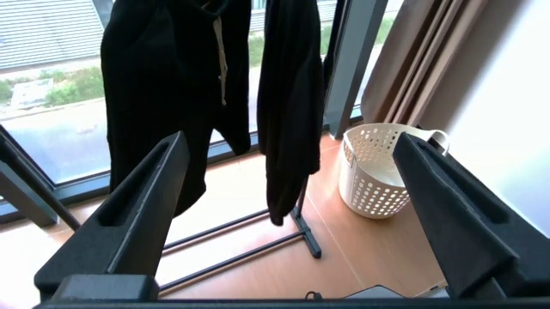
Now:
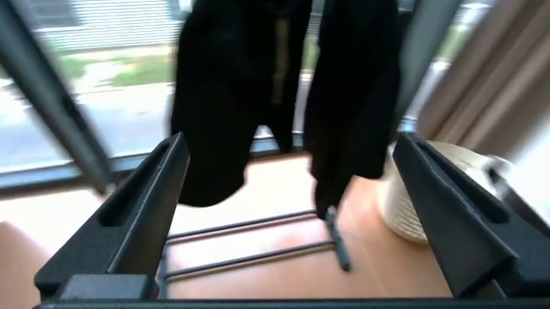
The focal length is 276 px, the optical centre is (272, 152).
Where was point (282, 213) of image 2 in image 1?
[249, 213]
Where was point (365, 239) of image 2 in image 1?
[332, 225]
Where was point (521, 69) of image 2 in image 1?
[445, 50]
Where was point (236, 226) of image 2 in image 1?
[205, 233]
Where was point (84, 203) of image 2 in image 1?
[30, 239]
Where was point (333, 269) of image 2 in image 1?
[305, 260]
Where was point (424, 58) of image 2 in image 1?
[361, 47]
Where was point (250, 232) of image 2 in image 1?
[220, 237]
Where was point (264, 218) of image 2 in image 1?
[232, 221]
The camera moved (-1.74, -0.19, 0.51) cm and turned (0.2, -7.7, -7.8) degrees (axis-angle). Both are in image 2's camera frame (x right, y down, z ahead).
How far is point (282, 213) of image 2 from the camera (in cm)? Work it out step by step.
Match in image 1: (249, 213)
Lens distortion: small
With the camera's turn undone = (249, 213) rotated by (-0.2, 7.7, 7.8) degrees = (278, 213)
Shift in x = 278 - 282 = -4 px, too small to triangulate
Depth by eye ≈ 137.1 cm
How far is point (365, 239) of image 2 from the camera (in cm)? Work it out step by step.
Match in image 1: (332, 225)
Lens distortion: small
With the camera's turn undone = (332, 225) rotated by (-0.2, 7.7, 7.8) degrees = (361, 239)
Shift in x = 361 - 365 = -4 px, too small to triangulate
Depth by eye ≈ 129.8 cm
